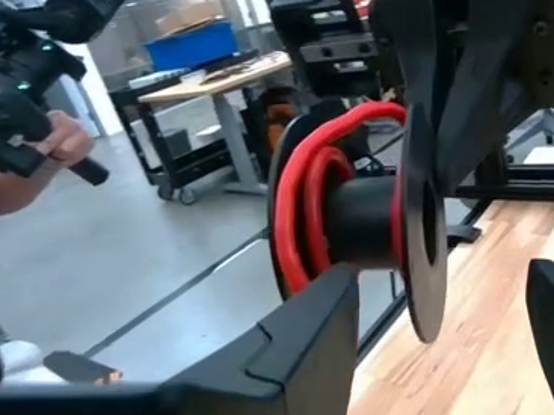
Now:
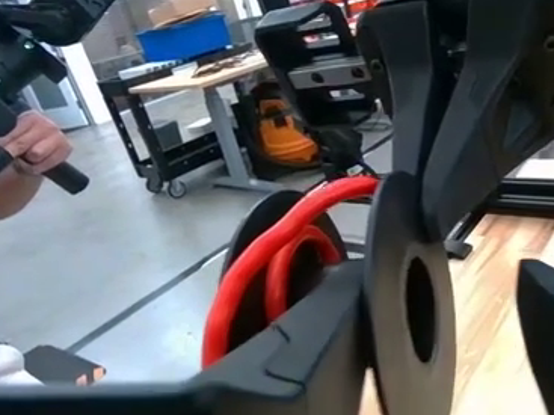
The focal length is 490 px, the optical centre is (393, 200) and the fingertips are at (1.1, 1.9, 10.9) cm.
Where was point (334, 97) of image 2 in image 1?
[340, 68]
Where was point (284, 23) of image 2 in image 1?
[295, 3]
